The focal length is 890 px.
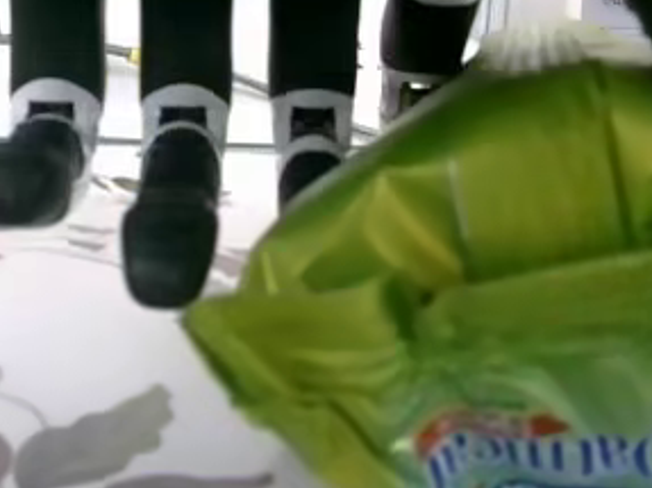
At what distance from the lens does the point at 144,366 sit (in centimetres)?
12.1

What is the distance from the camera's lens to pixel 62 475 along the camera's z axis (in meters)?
0.09

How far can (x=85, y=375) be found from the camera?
115 millimetres

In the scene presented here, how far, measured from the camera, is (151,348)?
12.9 cm

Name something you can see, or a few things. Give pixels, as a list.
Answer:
- packet (523, 282)

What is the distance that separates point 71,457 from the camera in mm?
92

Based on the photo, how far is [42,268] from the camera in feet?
0.54
